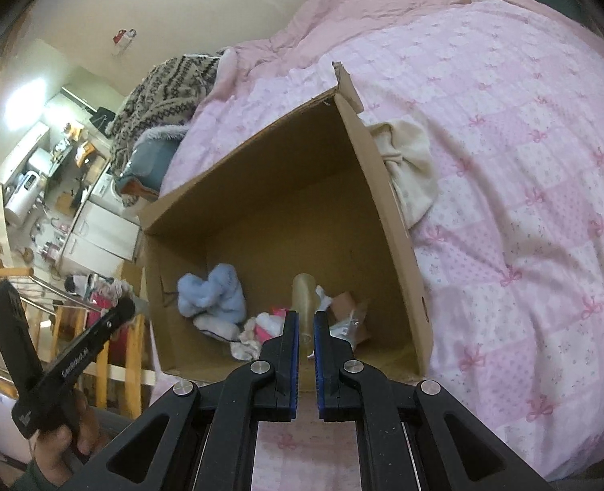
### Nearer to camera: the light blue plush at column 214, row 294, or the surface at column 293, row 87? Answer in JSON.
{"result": "light blue plush at column 214, row 294"}

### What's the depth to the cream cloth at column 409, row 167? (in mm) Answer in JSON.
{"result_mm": 245}

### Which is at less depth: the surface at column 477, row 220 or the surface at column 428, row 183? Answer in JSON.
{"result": "surface at column 477, row 220"}

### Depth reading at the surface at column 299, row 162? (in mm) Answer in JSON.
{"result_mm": 220}

